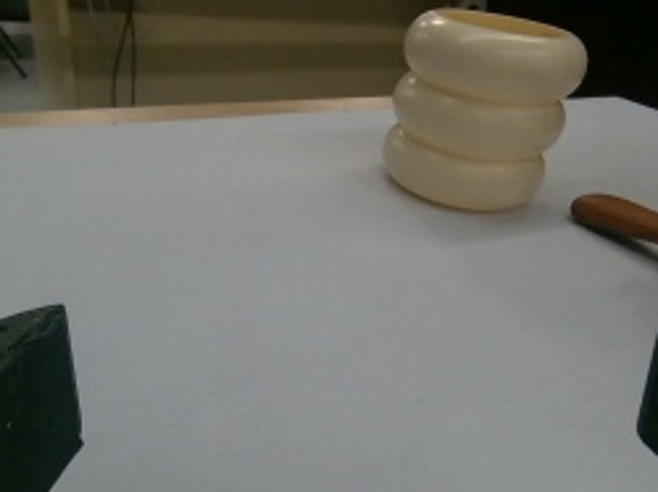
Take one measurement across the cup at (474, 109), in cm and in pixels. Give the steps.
True size ≈ 9.8 cm
Edges: (393, 94), (561, 127)
Apparent size = √((561 − 393)² + (127 − 94)²) = 171 px
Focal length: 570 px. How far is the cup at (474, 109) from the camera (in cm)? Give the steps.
Distance = focal length × true size / apparent size = 570 × 9.8 / 171 = 32.7 cm
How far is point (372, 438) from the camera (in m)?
0.191
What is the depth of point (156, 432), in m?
0.181
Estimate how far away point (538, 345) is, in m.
0.245
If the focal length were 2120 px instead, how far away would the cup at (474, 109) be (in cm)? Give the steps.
Distance = focal length × true size / apparent size = 2120 × 9.8 / 171 = 121.5 cm
